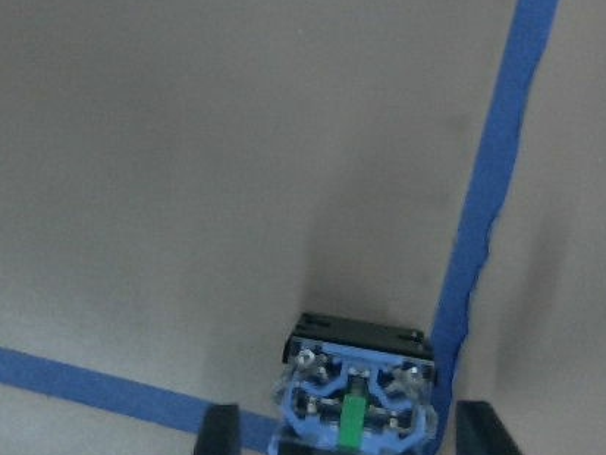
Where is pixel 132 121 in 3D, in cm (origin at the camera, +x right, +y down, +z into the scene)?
(-4.5, -2.8, 18.0)

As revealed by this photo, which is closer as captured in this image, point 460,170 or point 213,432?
point 213,432

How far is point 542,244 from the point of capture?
0.175 m

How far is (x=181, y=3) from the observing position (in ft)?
0.577

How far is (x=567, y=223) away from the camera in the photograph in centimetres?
17.4

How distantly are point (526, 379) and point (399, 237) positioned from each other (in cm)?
4.9

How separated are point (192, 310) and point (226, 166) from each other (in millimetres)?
40

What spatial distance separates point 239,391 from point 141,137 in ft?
0.239

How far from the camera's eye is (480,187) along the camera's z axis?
175 mm

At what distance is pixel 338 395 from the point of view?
0.155 m

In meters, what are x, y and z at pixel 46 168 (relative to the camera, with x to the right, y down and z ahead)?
(-0.069, -0.016, 0.183)

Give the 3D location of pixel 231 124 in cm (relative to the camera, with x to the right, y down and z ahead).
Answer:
(-1.9, -2.7, 17.8)

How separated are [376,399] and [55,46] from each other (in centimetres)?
12.2

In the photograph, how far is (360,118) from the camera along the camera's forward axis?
0.175 m

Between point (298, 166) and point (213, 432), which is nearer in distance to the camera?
point (213, 432)

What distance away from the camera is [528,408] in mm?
180

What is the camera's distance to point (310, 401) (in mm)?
155

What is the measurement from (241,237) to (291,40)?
5.3 centimetres

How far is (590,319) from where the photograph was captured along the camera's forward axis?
0.176m

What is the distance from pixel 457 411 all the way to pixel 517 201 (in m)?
0.054
